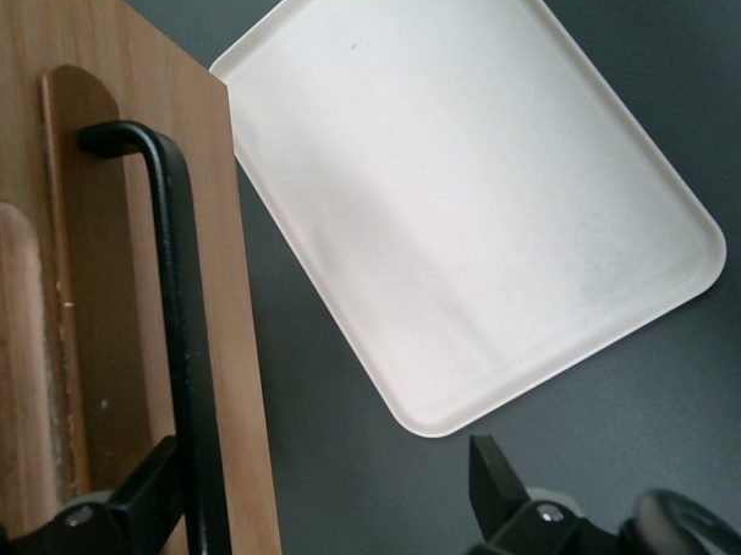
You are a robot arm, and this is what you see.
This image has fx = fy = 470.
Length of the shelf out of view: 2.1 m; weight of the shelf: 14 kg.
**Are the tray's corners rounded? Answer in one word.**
Yes

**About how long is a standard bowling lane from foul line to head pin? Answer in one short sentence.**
It is about 18.3 metres (60 feet) long.

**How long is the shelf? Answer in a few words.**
2.1 m long.

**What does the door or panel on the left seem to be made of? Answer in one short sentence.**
It seems to be made of light brown wood.

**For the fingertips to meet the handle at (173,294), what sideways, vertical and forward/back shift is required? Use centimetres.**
It's 4.4 centimetres to the left, 5.1 centimetres up and 1.0 centimetres back.

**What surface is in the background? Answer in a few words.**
A plain dark grey surface.

